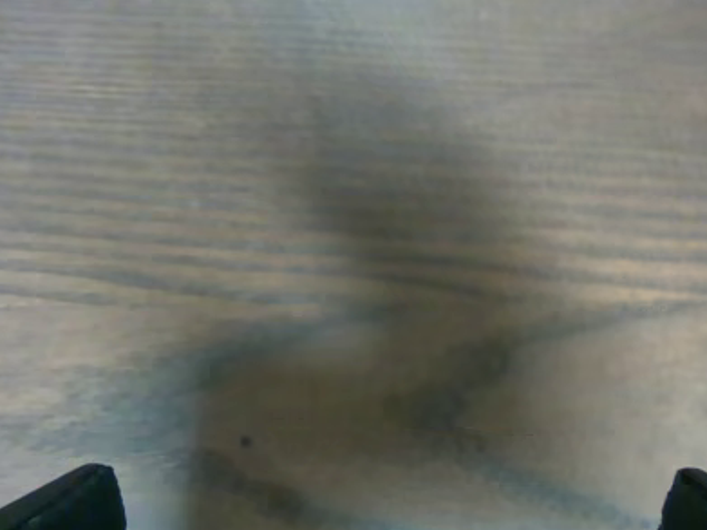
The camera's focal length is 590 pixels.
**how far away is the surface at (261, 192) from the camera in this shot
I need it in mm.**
203 millimetres

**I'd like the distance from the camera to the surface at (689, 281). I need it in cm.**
19.2 centimetres

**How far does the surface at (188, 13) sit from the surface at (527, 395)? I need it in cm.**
18.4 centimetres

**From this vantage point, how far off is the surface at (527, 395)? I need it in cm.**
18.0 centimetres

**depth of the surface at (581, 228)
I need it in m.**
0.198 metres

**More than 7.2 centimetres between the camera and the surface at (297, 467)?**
Yes

